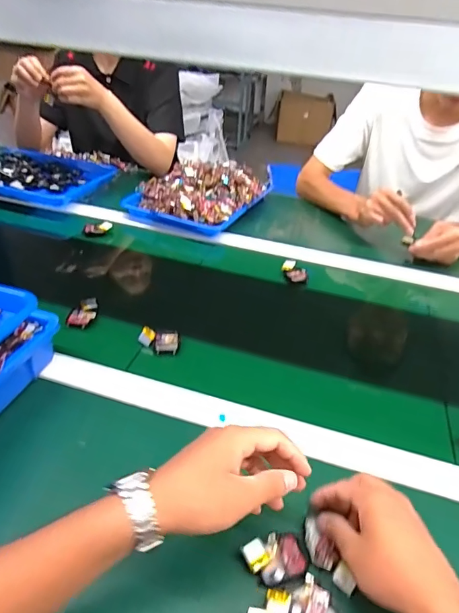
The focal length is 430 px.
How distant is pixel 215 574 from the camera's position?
36.4cm

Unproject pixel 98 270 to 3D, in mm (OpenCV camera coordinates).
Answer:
(-347, -96, 1142)

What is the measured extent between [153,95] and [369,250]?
676 mm

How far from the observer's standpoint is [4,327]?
455mm

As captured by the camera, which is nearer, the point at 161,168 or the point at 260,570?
the point at 260,570

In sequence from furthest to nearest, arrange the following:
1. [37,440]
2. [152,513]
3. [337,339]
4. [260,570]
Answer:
[337,339] → [37,440] → [260,570] → [152,513]

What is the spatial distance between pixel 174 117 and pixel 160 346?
79.2cm

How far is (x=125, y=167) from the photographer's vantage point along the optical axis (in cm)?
112.1

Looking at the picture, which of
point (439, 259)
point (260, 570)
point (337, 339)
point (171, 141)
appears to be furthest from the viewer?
point (337, 339)

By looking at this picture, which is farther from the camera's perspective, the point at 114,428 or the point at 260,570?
the point at 114,428

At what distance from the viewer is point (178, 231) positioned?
85.7 centimetres

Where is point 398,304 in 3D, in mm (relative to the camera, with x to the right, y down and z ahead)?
(381, -5, 969)

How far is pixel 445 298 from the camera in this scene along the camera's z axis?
88.7cm

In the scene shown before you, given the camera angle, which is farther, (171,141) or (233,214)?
(171,141)

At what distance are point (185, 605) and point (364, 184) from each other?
3.337 ft

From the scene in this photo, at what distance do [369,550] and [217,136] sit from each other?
1785 mm

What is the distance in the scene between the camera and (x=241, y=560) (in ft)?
1.224

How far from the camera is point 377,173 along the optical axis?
3.491 ft

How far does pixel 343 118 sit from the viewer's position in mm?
1018

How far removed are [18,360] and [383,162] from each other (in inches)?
36.43

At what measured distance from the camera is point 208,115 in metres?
1.749

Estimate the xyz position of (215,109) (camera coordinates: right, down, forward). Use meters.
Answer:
(-0.059, -0.847, 1.850)

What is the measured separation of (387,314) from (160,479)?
3.220ft
